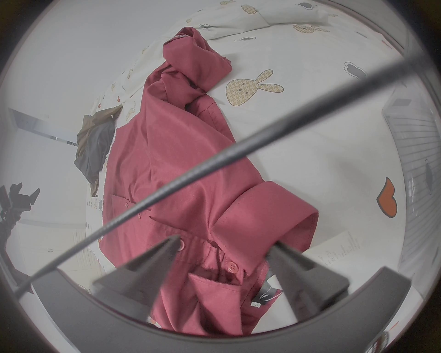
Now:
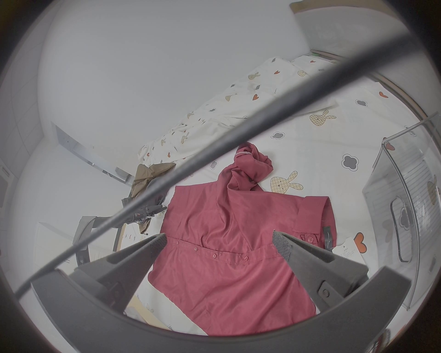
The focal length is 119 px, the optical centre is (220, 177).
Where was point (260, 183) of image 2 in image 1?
[210, 92]
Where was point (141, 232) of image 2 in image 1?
[92, 195]
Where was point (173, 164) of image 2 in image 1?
[120, 107]
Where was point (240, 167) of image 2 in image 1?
[173, 64]
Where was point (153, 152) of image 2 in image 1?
[104, 101]
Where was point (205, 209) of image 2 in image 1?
[136, 146]
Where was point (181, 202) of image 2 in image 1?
[117, 146]
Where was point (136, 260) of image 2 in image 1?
on the gripper
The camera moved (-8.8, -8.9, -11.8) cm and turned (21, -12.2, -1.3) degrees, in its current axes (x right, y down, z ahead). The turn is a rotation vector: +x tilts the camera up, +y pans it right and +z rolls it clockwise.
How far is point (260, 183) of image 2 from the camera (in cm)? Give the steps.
In image 1: (210, 92)
Lens distortion: too large to triangulate
Depth by eye ≈ 33.1 cm
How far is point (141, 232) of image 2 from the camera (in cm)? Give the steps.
In image 1: (92, 195)
Lens distortion: too large to triangulate
Depth by eye ≈ 61.2 cm
